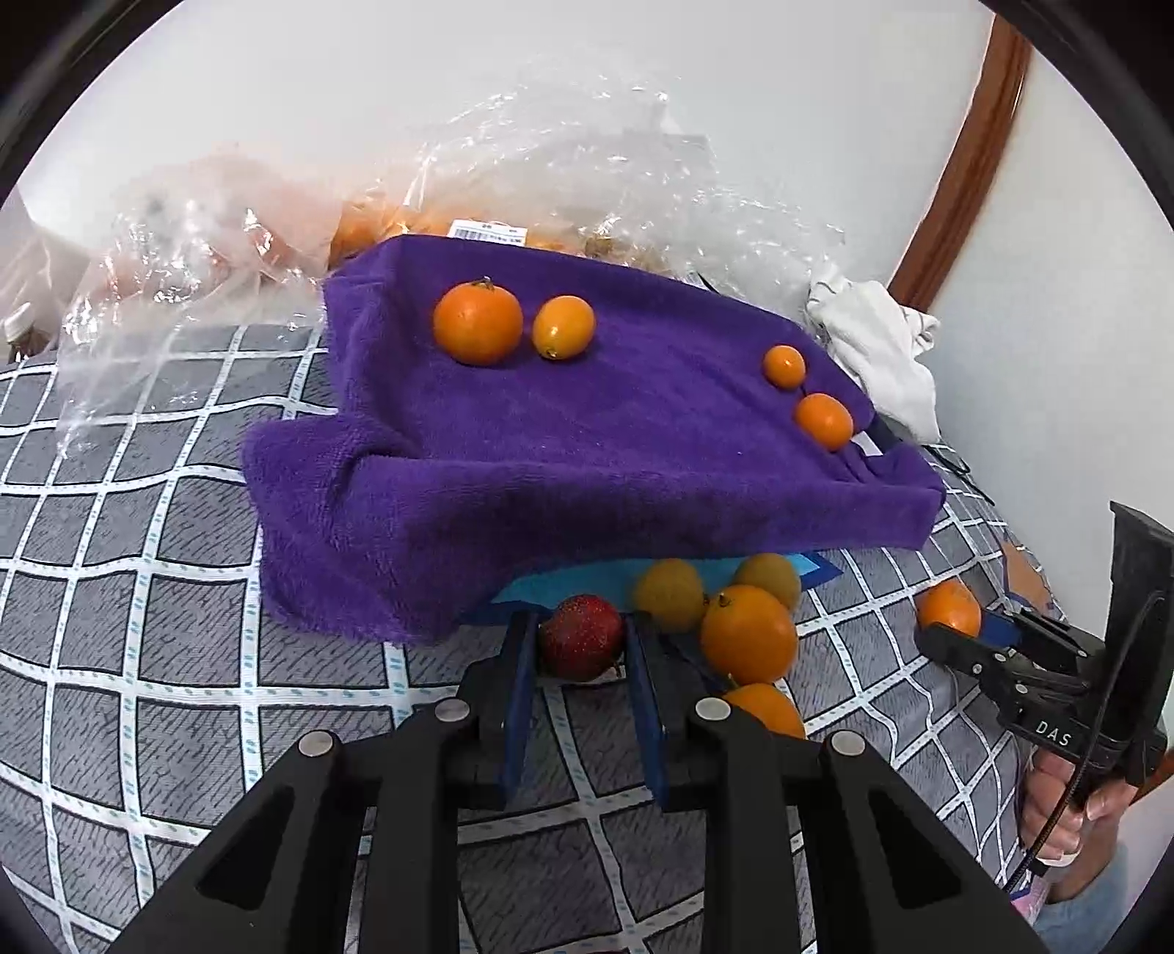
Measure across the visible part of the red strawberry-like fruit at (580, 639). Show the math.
Actual size ≈ 2.3 cm
Opposite edges: (580, 595), (580, 681)
Size in pixels = 681 - 595 = 86 px
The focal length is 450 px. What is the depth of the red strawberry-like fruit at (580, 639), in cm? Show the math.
Distance from the camera = focal length · actual size / size in pixels = 450 · 2.3 / 86 = 12.0 cm
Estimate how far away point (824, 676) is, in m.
0.150
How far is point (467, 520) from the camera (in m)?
0.111
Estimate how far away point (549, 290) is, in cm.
26.4
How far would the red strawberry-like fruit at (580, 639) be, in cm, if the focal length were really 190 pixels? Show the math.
Distance from the camera = focal length · actual size / size in pixels = 190 · 2.3 / 86 = 5.1 cm
